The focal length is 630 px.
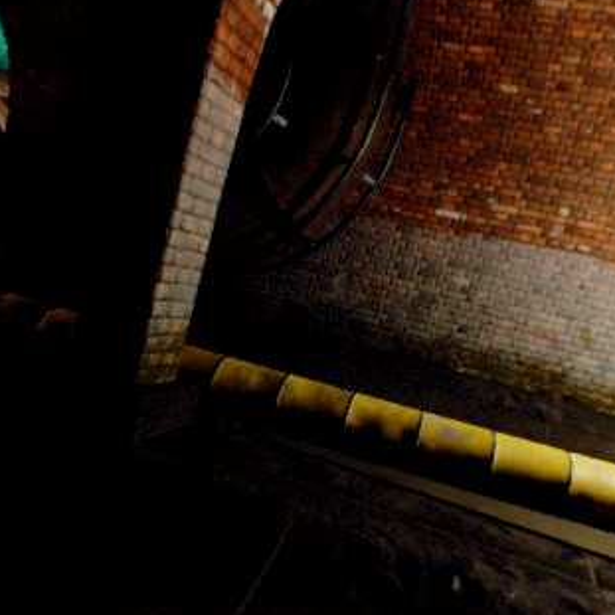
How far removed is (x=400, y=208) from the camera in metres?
7.77

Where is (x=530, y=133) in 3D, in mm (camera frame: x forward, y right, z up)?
(7120, 2510, 1938)

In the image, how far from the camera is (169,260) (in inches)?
126

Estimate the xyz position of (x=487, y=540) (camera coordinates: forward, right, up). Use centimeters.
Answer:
(291, 84, -109)

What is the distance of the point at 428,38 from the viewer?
7.02m

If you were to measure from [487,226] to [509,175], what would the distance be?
24.6 inches

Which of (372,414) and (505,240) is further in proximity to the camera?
(505,240)

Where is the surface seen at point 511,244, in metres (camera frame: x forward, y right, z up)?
(7.36, 2.38, 0.73)

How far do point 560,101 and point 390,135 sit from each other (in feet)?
6.32

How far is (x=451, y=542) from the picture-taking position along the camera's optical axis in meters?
2.78

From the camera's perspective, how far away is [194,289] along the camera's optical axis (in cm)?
352

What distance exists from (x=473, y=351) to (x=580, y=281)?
141 cm

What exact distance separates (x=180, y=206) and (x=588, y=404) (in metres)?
5.69

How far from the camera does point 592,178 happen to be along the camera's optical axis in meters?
7.01

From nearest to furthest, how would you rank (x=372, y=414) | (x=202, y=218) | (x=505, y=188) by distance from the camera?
(x=202, y=218) < (x=372, y=414) < (x=505, y=188)

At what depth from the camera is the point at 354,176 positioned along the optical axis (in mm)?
6930

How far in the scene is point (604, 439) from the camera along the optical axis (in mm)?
6809

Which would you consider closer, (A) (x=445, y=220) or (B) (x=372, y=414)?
(B) (x=372, y=414)

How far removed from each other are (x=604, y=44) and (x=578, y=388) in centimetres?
362

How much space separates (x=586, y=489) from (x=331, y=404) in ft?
5.51

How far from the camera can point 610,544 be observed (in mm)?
4794

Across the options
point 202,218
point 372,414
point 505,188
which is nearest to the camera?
point 202,218
